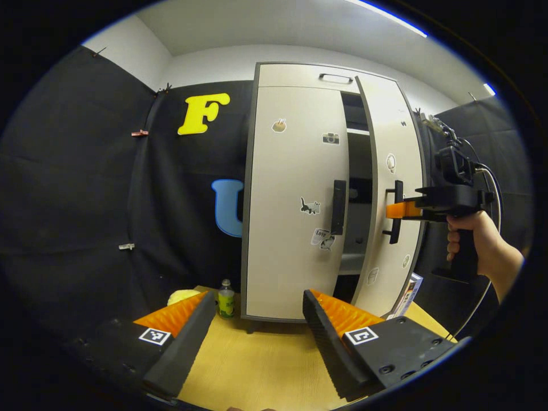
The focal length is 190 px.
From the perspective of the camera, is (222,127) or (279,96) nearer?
(279,96)

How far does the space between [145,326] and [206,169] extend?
0.886 m

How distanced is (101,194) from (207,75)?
1013mm

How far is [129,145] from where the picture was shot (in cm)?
70.5

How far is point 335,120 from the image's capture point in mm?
443

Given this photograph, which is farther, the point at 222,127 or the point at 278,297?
the point at 222,127

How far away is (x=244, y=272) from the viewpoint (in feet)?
1.583

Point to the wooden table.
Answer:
(260, 365)

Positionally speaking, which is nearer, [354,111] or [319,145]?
[319,145]

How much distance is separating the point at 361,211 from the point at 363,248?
0.623 feet

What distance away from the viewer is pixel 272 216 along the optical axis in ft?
1.529

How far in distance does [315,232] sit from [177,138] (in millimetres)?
885

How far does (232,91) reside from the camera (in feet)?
2.741

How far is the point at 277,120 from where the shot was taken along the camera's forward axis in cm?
45.5

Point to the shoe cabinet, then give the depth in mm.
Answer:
(294, 77), 446 mm

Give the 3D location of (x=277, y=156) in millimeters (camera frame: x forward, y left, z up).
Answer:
(458, -10, 145)

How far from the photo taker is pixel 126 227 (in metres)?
0.726

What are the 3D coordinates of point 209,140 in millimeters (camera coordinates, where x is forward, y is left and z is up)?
(848, 329, 388)

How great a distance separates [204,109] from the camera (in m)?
0.836

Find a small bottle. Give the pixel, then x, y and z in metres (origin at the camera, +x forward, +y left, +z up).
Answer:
(226, 298), at (0.610, 0.179, -0.412)
